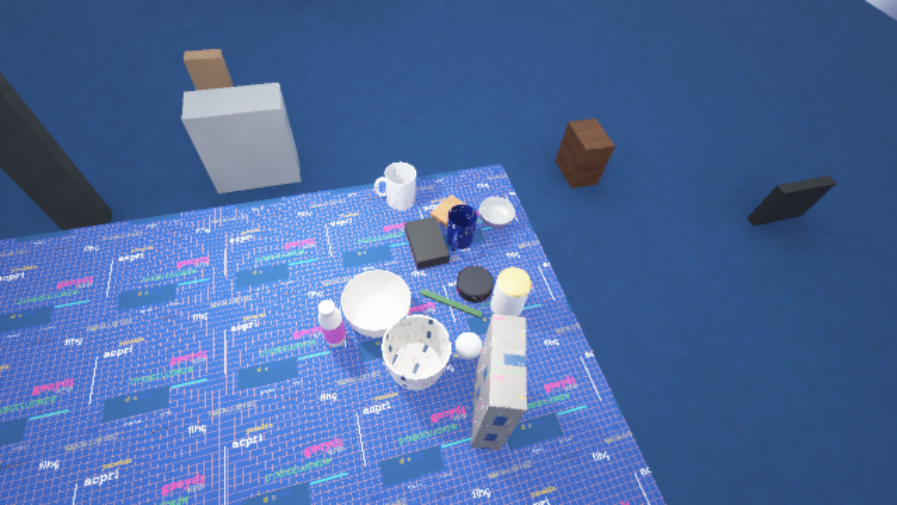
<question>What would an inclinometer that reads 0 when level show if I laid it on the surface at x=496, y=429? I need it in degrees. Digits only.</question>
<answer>90</answer>
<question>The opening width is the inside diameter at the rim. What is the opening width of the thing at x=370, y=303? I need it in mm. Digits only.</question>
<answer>142</answer>
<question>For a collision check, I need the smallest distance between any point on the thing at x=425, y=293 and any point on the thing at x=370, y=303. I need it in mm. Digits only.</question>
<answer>45</answer>
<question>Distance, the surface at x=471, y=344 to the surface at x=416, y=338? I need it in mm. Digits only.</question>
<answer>120</answer>
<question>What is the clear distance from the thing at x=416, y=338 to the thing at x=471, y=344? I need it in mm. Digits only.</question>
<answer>27</answer>
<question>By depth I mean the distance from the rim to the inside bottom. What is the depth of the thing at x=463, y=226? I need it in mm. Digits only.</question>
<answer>88</answer>
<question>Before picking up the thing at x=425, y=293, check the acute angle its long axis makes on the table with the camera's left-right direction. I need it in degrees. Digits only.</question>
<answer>22</answer>
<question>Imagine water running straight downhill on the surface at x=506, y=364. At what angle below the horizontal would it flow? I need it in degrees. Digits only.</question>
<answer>0</answer>
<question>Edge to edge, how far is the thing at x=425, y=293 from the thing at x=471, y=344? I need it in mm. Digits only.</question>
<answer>60</answer>
